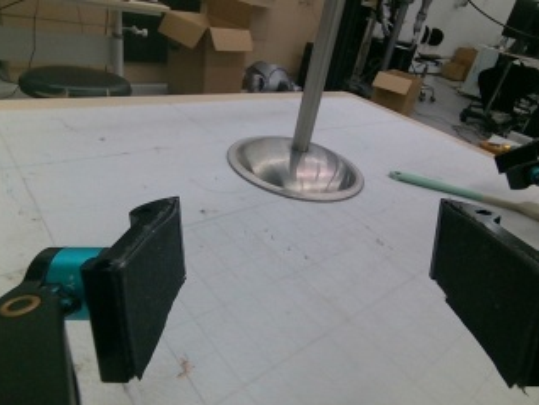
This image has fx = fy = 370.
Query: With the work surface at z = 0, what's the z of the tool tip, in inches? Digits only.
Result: 4.1
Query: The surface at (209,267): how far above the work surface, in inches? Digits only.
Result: 0.0
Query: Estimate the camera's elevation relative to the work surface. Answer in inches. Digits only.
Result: 6.6
